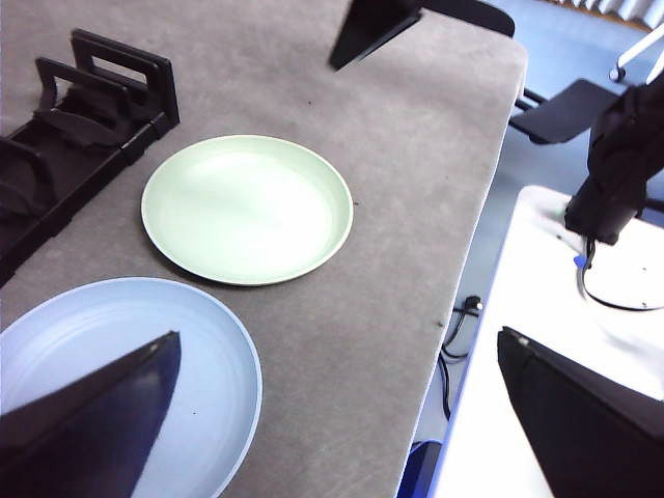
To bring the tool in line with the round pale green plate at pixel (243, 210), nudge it left.
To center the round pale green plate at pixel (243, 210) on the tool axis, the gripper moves 3.9 inches to the left and 2.3 inches down.
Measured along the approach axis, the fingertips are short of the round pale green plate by 13.7 inches.
